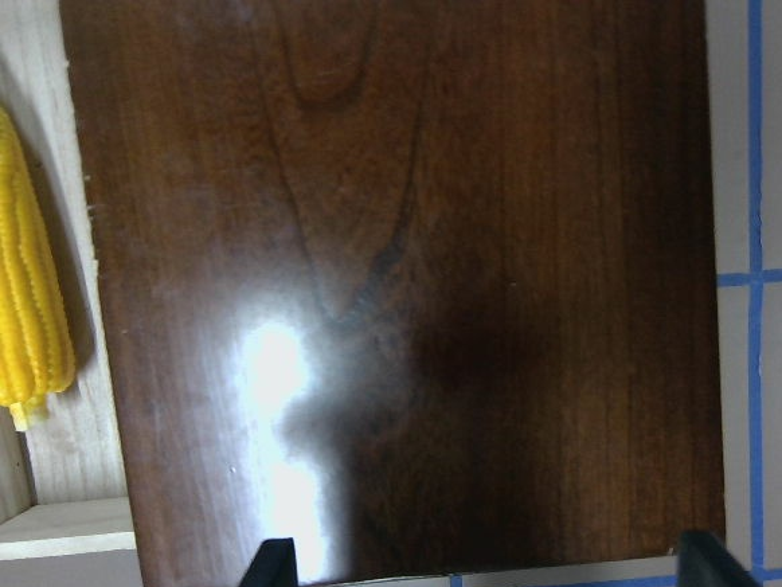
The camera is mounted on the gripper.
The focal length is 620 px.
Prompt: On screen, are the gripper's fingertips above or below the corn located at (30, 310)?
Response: below

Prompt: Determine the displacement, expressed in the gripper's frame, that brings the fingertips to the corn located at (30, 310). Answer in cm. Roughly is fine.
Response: 22 left, then 5 up, then 16 forward

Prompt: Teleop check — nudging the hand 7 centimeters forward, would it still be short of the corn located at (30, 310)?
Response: yes

